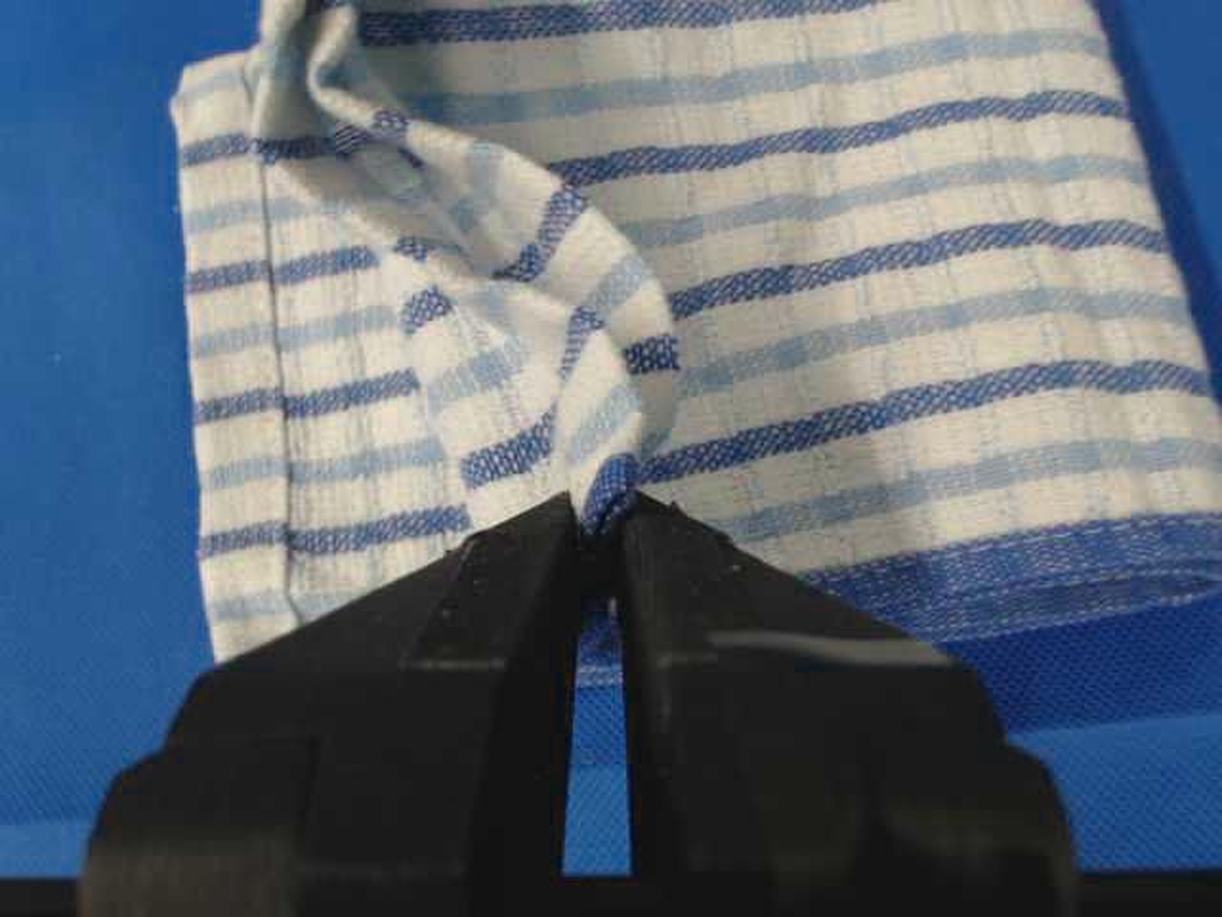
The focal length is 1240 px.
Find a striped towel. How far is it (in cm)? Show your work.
Position in the image: (812, 272)
Opposite edges: (191, 330), (1184, 305)
Apparent size = sqrt((1184 - 191)**2 + (330 - 305)**2) = 993 px
Physical size ~ 17.7 cm
Depth = focal length * physical size / apparent size = 1240 * 17.7 / 993 = 22.1 cm
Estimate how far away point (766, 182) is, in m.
0.22
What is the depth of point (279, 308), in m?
0.23
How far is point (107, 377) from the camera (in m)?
0.25
